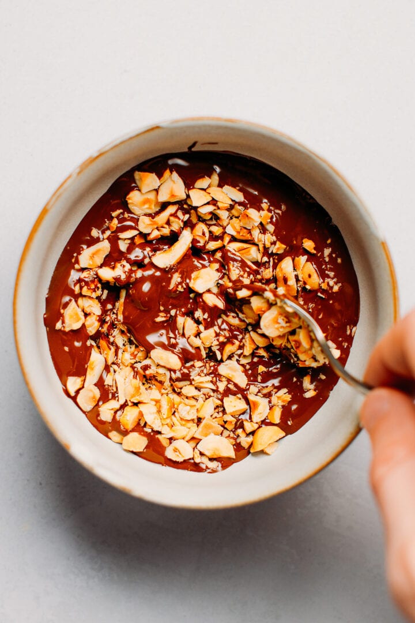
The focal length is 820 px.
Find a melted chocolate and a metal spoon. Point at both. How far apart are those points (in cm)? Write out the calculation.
Melted chocolate: at (181, 301), depth ≈ 32.2 cm
Metal spoon: at (327, 349), depth ≈ 29.8 cm
Gap in the image plane ≈ 5.6 cm
Depth gap = 32.2 − 29.8 = 2.4 cm
Distance = √(gap in the image plane² + depth gap²) = √(5.6² + 2.4²) = 6.1 cm
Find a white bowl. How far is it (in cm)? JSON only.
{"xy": [294, 445], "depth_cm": 31.3}
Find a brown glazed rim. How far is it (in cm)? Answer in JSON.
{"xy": [47, 210], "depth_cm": 28.4}
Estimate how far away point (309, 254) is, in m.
0.312
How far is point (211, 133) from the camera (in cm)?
29.2
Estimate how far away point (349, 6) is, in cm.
33.8
